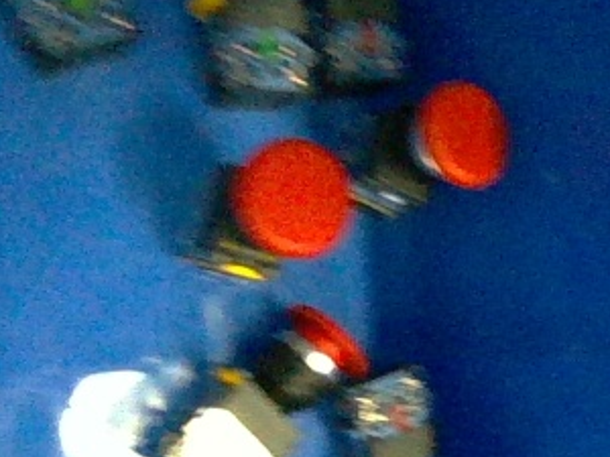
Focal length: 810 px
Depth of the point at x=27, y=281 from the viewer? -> Approximately 29.1 centimeters
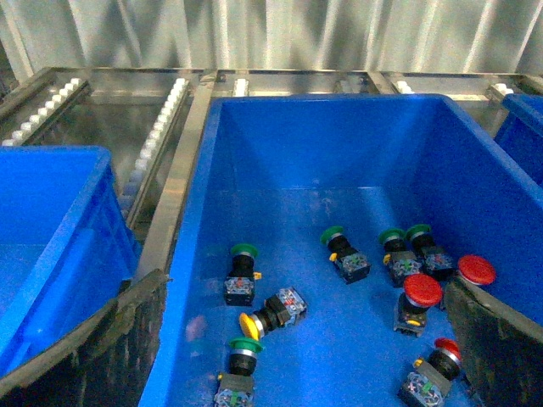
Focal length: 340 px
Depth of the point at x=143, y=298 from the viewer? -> Approximately 8.5 centimeters
